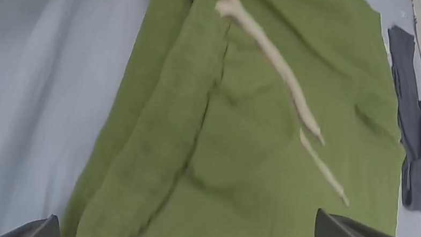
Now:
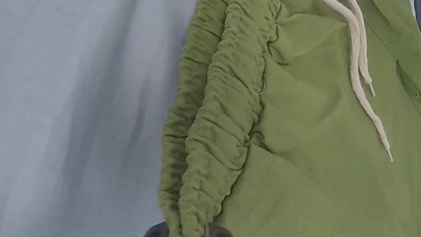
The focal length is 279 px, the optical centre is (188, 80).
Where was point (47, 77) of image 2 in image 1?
out of view
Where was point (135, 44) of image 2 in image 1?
[41, 151]
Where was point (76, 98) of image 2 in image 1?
out of view
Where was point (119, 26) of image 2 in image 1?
[25, 138]
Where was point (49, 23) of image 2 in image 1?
out of view
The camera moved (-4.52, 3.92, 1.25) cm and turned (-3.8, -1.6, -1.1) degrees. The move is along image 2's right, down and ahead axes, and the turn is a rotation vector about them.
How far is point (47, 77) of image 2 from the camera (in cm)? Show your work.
Same point in image 1: out of view, so can't triangulate
Estimated depth: about 8.9 cm
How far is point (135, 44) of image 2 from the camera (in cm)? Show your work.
Same point in image 1: (41, 151)
Lens distortion: too large to triangulate
Estimated depth: about 11.3 cm
